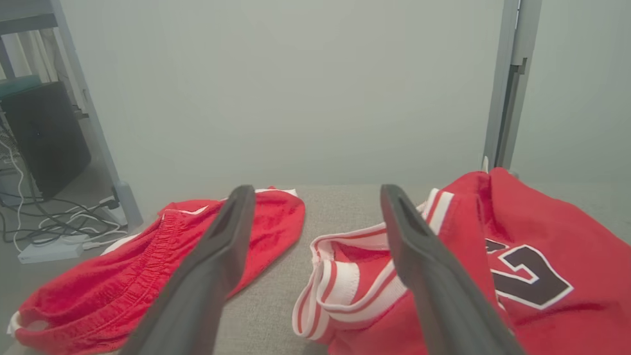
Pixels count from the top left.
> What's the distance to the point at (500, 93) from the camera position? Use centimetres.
Depth: 67.5 cm.
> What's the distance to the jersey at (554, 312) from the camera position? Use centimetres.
Depth: 20.5 cm.
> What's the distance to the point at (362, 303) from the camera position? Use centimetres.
Depth: 17.2 cm.
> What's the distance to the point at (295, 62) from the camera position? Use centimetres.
Depth: 69.0 cm.
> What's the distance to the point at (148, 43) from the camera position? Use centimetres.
Depth: 70.3 cm.
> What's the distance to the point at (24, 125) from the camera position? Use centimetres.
Depth: 122.7 cm.
